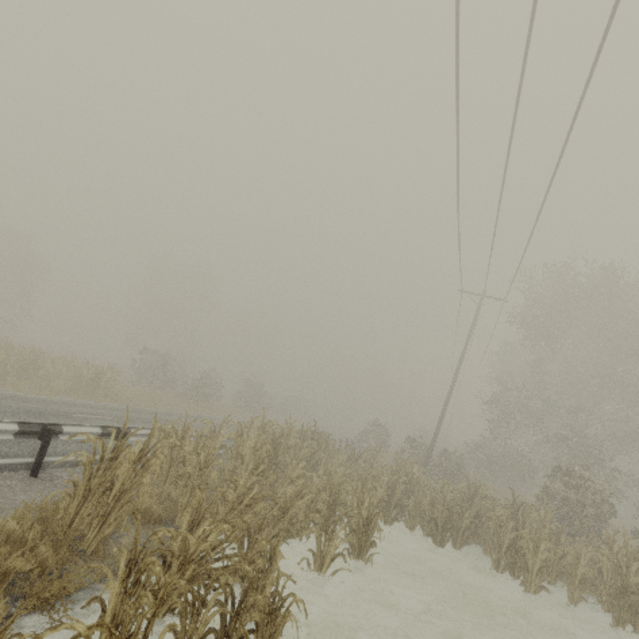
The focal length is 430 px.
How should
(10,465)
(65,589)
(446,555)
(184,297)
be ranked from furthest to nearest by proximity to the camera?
(184,297)
(446,555)
(10,465)
(65,589)

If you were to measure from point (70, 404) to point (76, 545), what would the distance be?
11.5 meters

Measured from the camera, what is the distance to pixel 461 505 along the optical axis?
13430 mm

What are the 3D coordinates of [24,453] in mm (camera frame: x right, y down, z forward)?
(-5881, 2676, 8392)

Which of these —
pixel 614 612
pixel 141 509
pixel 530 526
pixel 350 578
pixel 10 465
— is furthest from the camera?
pixel 530 526

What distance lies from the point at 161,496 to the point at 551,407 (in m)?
28.8

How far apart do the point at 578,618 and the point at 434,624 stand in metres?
4.34

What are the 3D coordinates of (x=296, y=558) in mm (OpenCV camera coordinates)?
(-544, 5459, 9797)

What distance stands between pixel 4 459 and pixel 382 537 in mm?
9955

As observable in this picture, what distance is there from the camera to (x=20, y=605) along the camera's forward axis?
14.1 ft

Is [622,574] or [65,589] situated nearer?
[65,589]

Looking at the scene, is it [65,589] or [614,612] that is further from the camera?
[614,612]

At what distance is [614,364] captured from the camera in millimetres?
27466

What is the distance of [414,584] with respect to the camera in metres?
10.1

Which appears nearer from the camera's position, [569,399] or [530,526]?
[530,526]

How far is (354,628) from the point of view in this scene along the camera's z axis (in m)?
7.36

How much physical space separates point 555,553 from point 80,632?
12.9 meters

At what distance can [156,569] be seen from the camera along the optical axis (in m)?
4.02

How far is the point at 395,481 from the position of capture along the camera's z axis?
47.6 ft

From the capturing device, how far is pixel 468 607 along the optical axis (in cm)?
953

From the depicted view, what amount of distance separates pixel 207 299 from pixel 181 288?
4.05m

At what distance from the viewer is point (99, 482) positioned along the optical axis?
18.0 ft
